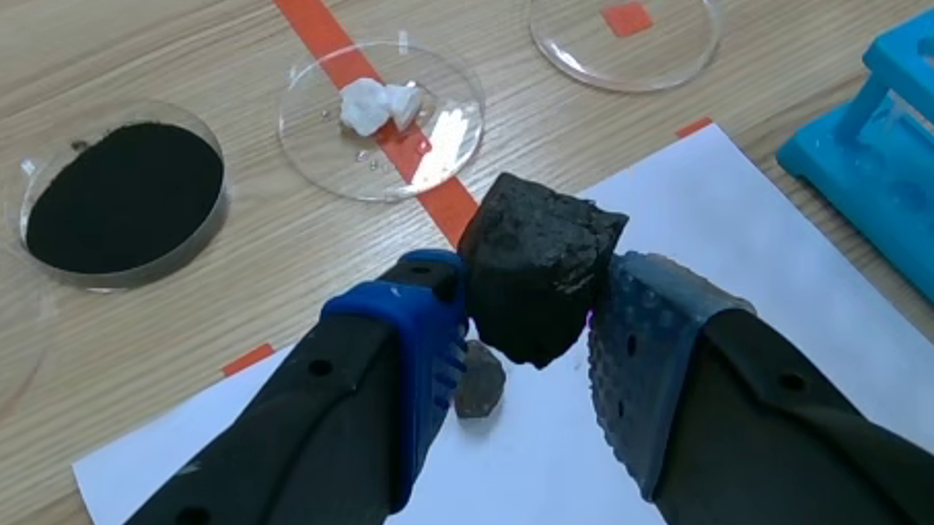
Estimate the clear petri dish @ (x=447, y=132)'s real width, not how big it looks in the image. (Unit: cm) It measures about 9.0 cm.
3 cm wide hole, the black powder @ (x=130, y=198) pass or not No
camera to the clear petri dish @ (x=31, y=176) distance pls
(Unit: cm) 33.9 cm from the camera.
